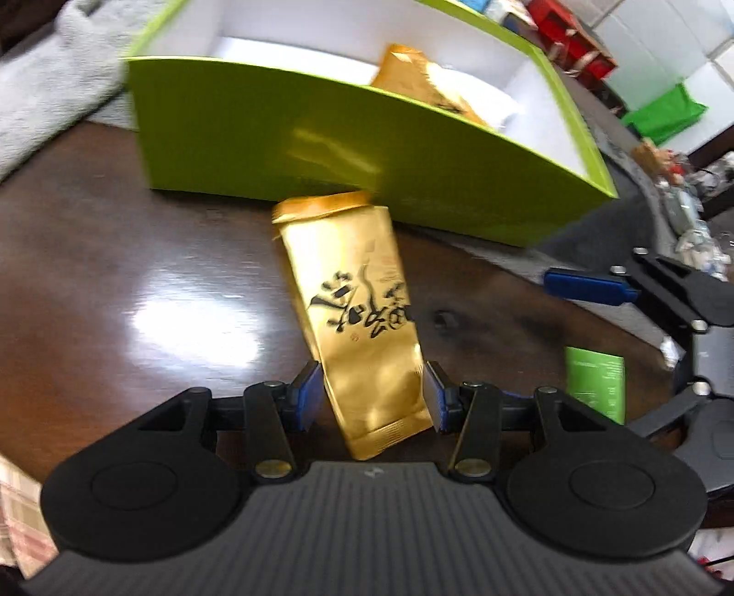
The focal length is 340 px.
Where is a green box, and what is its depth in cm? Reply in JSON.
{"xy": [225, 125], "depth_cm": 13.2}
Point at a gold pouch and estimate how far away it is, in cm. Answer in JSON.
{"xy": [350, 292], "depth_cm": 16.9}
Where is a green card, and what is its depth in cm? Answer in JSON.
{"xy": [587, 367], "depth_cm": 25.4}
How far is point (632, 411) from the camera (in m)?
0.275
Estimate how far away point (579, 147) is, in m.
0.216
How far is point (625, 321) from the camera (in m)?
0.309
